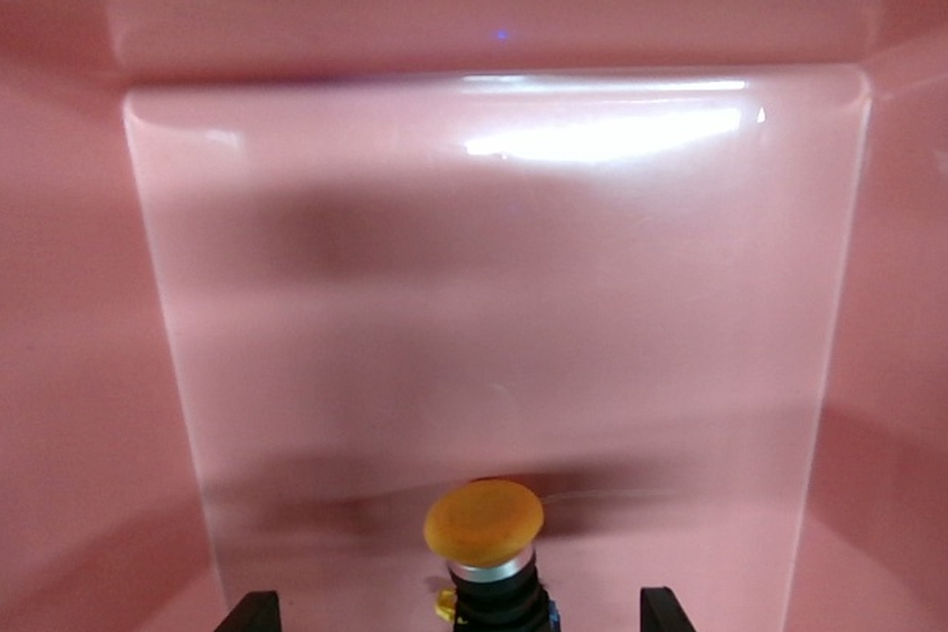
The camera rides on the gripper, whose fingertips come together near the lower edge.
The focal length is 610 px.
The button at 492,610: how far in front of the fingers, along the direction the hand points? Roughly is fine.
3 cm
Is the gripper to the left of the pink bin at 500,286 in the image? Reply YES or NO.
YES
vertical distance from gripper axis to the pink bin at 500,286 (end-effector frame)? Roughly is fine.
up: 9 cm
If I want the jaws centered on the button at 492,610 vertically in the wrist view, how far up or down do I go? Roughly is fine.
down: 2 cm
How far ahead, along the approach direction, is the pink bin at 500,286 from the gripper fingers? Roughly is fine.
4 cm
